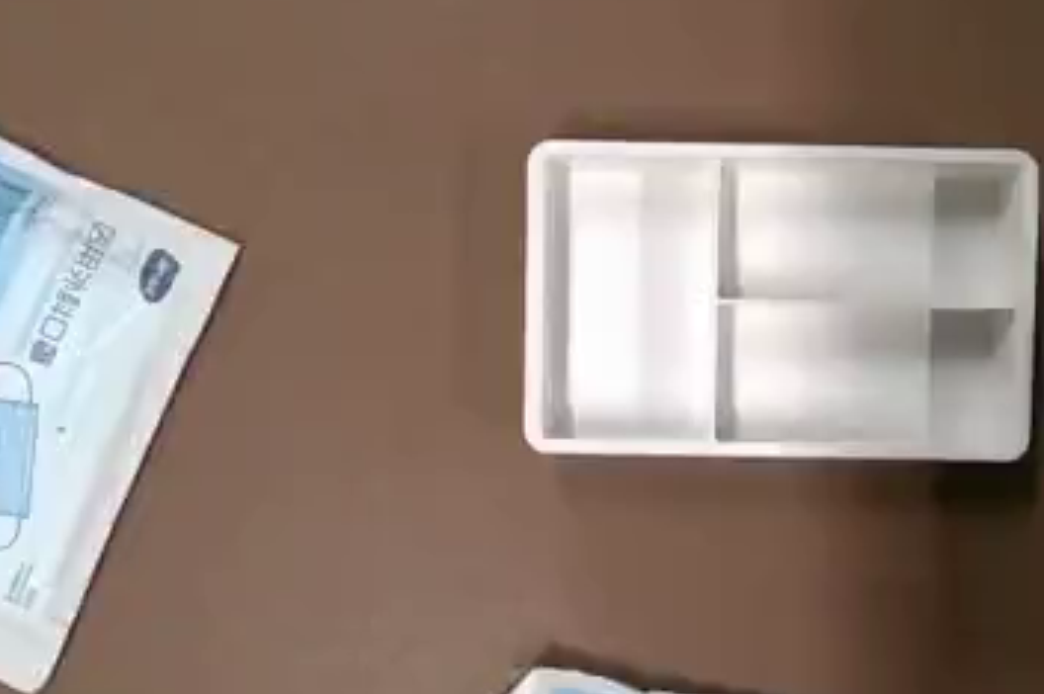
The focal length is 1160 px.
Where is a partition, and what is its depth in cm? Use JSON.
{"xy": [781, 298], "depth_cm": 56.4}
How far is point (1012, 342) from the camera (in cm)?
54.8
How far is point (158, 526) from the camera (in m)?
0.572
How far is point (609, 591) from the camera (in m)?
0.574
